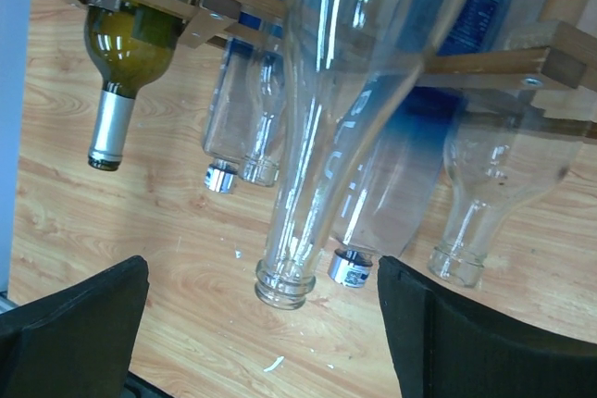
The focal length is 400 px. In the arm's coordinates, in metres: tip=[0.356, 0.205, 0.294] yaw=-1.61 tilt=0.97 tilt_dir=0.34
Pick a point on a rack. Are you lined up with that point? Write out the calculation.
Rack: pixel (560, 58)
Where the gripper would land if lowered straight down: (320, 252)
Error right in the image ≈ 0.097 m
Error up in the image ≈ 0.072 m
Image right, in the arm's axes = (cos(yaw), sin(yaw)) = (cos(-1.61), sin(-1.61)) = (-0.039, -0.999)
Image up, in the arm's axes = (-sin(yaw), cos(yaw)) = (0.999, -0.039)
Move = error right · image right + error up · image up = 0.097 · (-0.039, -0.999) + 0.072 · (0.999, -0.039) = (0.068, -0.100) m
New position = tip + move = (0.356, 0.205) + (0.068, -0.100) = (0.424, 0.105) m
Length of the move = √(0.068² + (-0.100)²) = 0.121 m
Lined up (within 0.02 m)? 0.121 ≥ 0.02, so no
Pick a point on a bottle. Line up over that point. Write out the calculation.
Bottle: pixel (132, 32)
Where the gripper would land if lowered straight down: (320, 252)
Error right in the image ≈ -0.178 m
Error up in the image ≈ 0.165 m
Image right, in the arm's axes = (cos(yaw), sin(yaw)) = (cos(-1.61), sin(-1.61)) = (-0.039, -0.999)
Image up, in the arm's axes = (-sin(yaw), cos(yaw)) = (0.999, -0.039)
Move = error right · image right + error up · image up = -0.178 · (-0.039, -0.999) + 0.165 · (0.999, -0.039) = (0.172, 0.171) m
New position = tip + move = (0.356, 0.205) + (0.172, 0.171) = (0.528, 0.376) m
Length of the move = √(0.172² + 0.171²) = 0.243 m
Lined up to begin with (within 0.02 m)? 0.243 ≥ 0.02, so no
